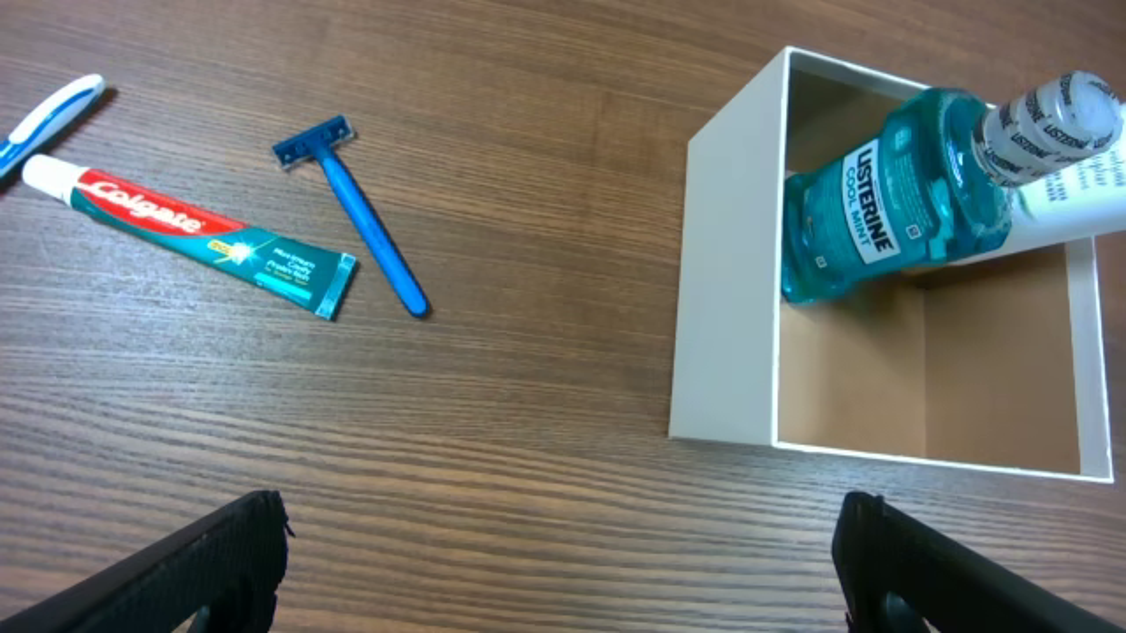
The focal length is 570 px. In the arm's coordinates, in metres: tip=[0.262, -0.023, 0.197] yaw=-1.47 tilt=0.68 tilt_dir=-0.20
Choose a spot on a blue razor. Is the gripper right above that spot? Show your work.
Blue razor: pixel (310, 146)
Spot straight below the gripper: (465, 454)
Gap right in the picture ≈ -0.087 m
Gap up in the picture ≈ 0.156 m
Picture right, in the arm's axes = (cos(yaw), sin(yaw)) = (cos(-1.47), sin(-1.47)) = (0.101, -0.995)
Picture up, in the arm's axes = (-sin(yaw), cos(yaw)) = (0.995, 0.101)
Move = gap right × picture right + gap up × picture up = -0.087 × (0.101, -0.995) + 0.156 × (0.995, 0.101) = (0.146, 0.102) m
Target = tip + move = (0.262, -0.023) + (0.146, 0.102) = (0.408, 0.079) m
Distance to move = √(0.146² + 0.102²) = 0.178 m
Lined up (within 0.02 m)? 0.178 ≥ 0.02, so no
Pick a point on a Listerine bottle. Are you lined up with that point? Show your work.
Listerine bottle: pixel (901, 208)
Spot straight below the gripper: (465, 454)
Gap right in the picture ≈ 0.178 m
Gap up in the picture ≈ 0.112 m
Picture right, in the arm's axes = (cos(yaw), sin(yaw)) = (cos(-1.47), sin(-1.47)) = (0.101, -0.995)
Picture up, in the arm's axes = (-sin(yaw), cos(yaw)) = (0.995, 0.101)
Move = gap right × picture right + gap up × picture up = 0.178 × (0.101, -0.995) + 0.112 × (0.995, 0.101) = (0.129, -0.166) m
Target = tip + move = (0.262, -0.023) + (0.129, -0.166) = (0.391, -0.189) m
Distance to move = √(0.129² + (-0.166)²) = 0.210 m
Lined up (within 0.02 m)? 0.210 ≥ 0.02, so no
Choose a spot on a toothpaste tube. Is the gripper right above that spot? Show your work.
Toothpaste tube: pixel (287, 266)
Spot straight below the gripper: (465, 454)
Gap right in the picture ≈ -0.091 m
Gap up in the picture ≈ 0.091 m
Picture right, in the arm's axes = (cos(yaw), sin(yaw)) = (cos(-1.47), sin(-1.47)) = (0.101, -0.995)
Picture up, in the arm's axes = (-sin(yaw), cos(yaw)) = (0.995, 0.101)
Move = gap right × picture right + gap up × picture up = -0.091 × (0.101, -0.995) + 0.091 × (0.995, 0.101) = (0.081, 0.100) m
Target = tip + move = (0.262, -0.023) + (0.081, 0.100) = (0.343, 0.077) m
Distance to move = √(0.081² + 0.100²) = 0.129 m
Lined up (within 0.02 m)? 0.129 ≥ 0.02, so no
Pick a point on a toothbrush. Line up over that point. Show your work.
Toothbrush: pixel (80, 94)
Spot straight below the gripper: (465, 454)
Gap right in the picture ≈ -0.193 m
Gap up in the picture ≈ 0.169 m
Picture right, in the arm's axes = (cos(yaw), sin(yaw)) = (cos(-1.47), sin(-1.47)) = (0.101, -0.995)
Picture up, in the arm's axes = (-sin(yaw), cos(yaw)) = (0.995, 0.101)
Move = gap right × picture right + gap up × picture up = -0.193 × (0.101, -0.995) + 0.169 × (0.995, 0.101) = (0.149, 0.209) m
Target = tip + move = (0.262, -0.023) + (0.149, 0.209) = (0.411, 0.186) m
Distance to move = √(0.149² + 0.209²) = 0.257 m
Lined up already (within 0.02 m)? 0.257 ≥ 0.02, so no
